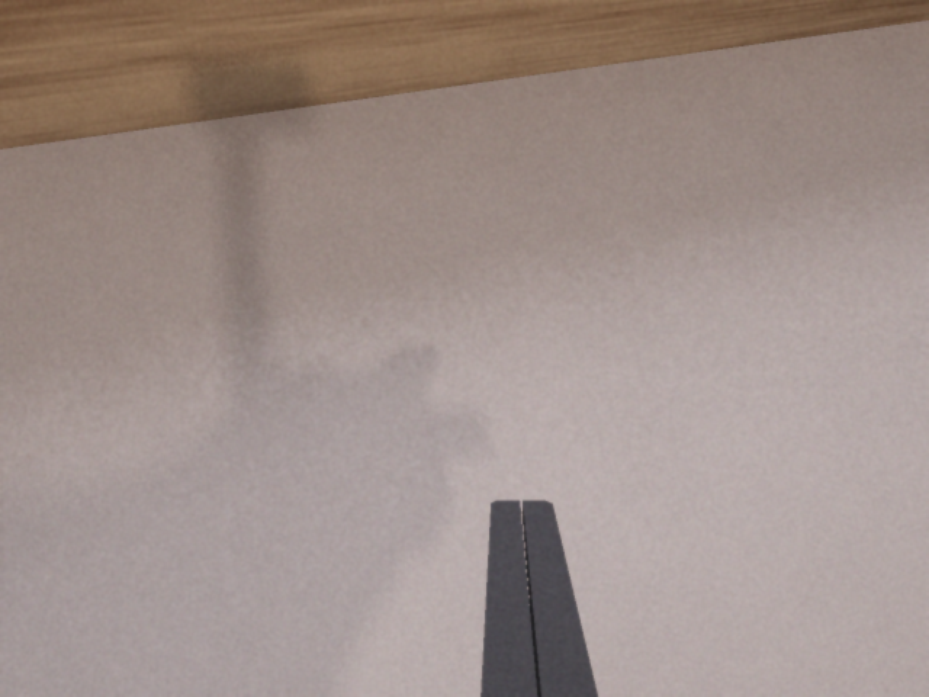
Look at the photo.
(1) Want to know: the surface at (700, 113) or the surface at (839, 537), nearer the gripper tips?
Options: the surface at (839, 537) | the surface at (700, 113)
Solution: the surface at (839, 537)
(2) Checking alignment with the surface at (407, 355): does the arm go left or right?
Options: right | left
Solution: left
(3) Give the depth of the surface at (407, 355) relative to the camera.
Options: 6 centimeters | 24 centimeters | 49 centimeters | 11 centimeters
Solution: 24 centimeters
